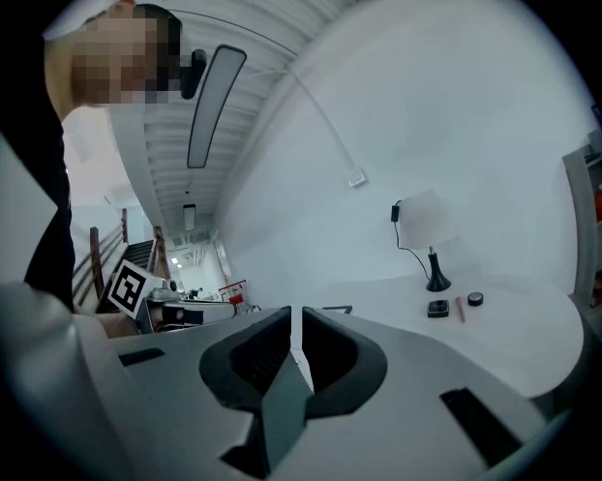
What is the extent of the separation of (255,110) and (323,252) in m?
1.61

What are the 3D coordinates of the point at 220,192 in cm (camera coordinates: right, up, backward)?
(-154.4, 92.4, -250.5)

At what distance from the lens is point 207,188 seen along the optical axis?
2238mm

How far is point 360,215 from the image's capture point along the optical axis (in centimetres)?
77.5

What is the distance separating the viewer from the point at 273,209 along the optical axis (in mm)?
1349

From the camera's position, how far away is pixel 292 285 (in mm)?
1371

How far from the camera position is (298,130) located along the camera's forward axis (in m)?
0.93

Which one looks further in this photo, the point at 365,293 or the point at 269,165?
the point at 269,165

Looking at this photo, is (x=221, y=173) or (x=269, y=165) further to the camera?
(x=221, y=173)

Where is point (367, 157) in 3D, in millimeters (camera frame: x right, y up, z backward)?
(348, 435, -667)

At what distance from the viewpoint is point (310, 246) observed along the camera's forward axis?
1.10 m

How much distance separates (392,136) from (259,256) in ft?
5.51

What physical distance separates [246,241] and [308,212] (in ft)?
4.07

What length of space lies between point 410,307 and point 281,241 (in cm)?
112.7

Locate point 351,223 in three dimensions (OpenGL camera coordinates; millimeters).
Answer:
(296, 101, -824)

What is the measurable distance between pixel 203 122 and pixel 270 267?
151.5 cm

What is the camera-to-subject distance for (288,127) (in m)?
0.99

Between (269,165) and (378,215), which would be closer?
(378,215)

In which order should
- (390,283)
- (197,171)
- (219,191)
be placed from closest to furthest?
(390,283), (197,171), (219,191)

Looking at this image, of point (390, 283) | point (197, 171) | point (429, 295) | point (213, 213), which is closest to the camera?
point (429, 295)

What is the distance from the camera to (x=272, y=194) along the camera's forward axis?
1311mm

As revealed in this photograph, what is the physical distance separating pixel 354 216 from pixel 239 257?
207.4 centimetres

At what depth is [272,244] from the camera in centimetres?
148.0
